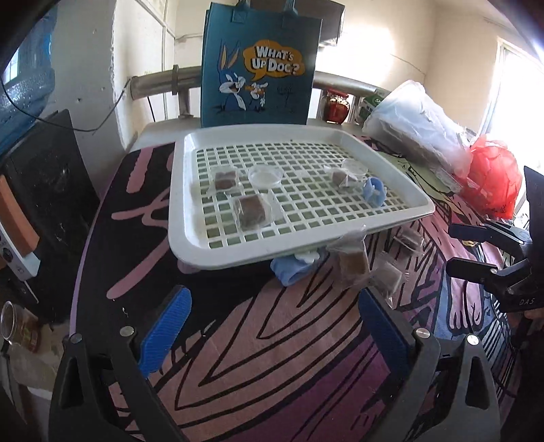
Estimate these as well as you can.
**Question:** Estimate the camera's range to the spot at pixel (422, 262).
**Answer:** 19.6 centimetres

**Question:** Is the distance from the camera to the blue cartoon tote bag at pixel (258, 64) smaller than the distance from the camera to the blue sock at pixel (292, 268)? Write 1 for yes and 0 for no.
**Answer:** 0

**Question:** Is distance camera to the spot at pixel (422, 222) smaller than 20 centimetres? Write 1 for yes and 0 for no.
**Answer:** 0

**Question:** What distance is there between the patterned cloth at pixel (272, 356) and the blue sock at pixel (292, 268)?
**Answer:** 6.7 centimetres

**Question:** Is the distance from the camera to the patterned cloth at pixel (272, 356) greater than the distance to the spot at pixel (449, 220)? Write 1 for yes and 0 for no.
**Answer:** 0

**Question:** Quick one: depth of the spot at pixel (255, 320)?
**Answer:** 14.1 centimetres

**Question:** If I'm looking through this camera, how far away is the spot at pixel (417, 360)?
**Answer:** 4.8 centimetres

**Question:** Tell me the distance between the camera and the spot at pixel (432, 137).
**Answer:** 38.7 centimetres

